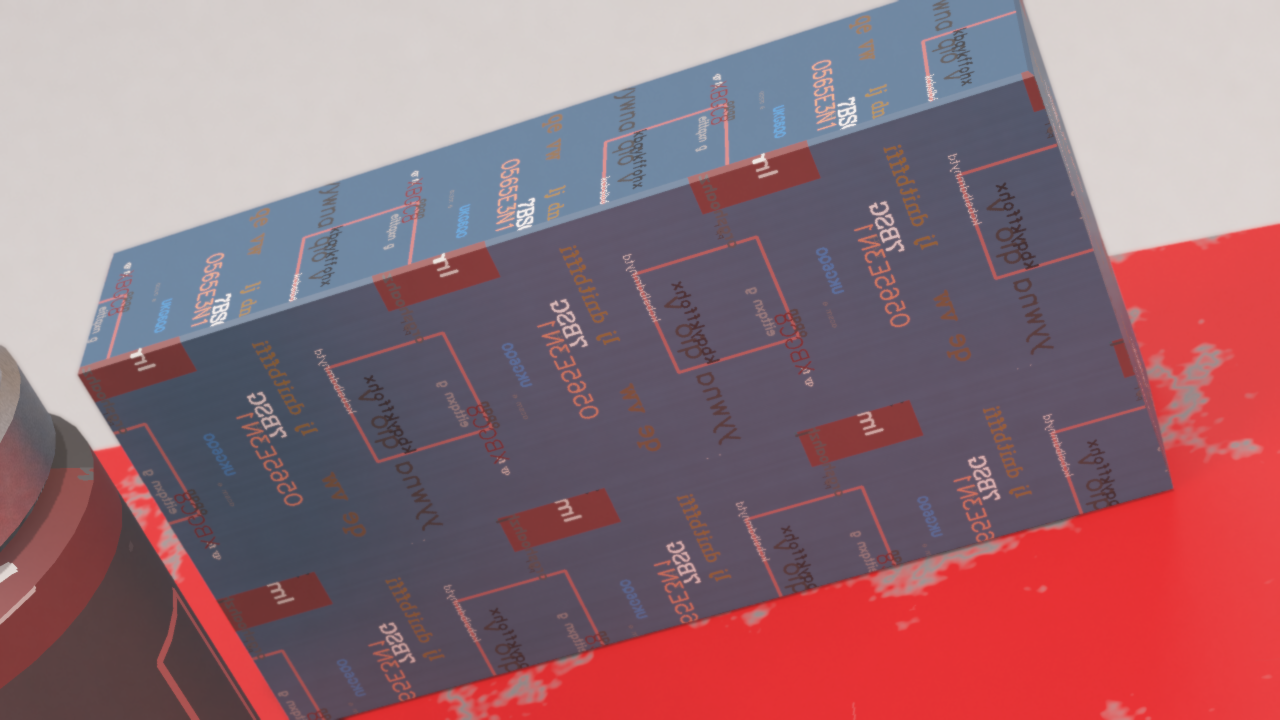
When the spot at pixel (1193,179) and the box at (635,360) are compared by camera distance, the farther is the spot at pixel (1193,179).
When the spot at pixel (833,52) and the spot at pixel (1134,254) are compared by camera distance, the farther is the spot at pixel (1134,254).
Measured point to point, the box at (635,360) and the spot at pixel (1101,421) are 3.2 inches apart.
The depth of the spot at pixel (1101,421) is 19.0 inches.
